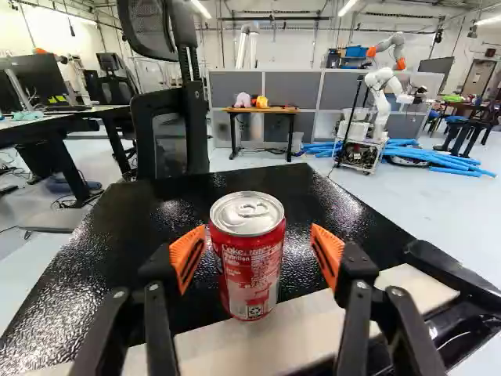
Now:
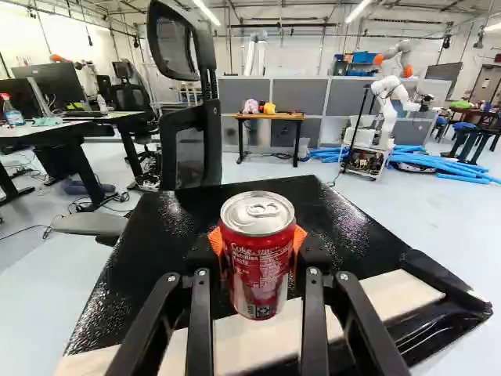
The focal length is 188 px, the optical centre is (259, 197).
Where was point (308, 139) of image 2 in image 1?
[301, 133]
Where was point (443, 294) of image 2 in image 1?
[457, 293]
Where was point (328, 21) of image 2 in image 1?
[321, 14]
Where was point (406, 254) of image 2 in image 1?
[412, 247]
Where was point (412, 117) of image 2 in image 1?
[406, 111]
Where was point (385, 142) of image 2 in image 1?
[379, 136]
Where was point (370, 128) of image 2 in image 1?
[364, 122]
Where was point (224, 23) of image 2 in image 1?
[215, 15]
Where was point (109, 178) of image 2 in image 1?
[96, 176]
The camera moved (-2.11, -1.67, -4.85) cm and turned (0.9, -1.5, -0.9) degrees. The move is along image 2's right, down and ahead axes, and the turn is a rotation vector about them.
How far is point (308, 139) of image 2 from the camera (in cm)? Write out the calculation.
Match in image 1: (301, 133)
Lens distortion: small
Without the rotation = (301, 133) rotated by (-0.9, 1.5, 0.9) degrees = (307, 137)
Disparity in y = 137 - 139 = -2 px, too small to triangulate
Estimated depth ~ 304.1 cm
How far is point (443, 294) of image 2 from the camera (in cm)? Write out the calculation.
Match in image 1: (457, 293)
Lens distortion: too large to triangulate
Estimated depth ~ 23.3 cm
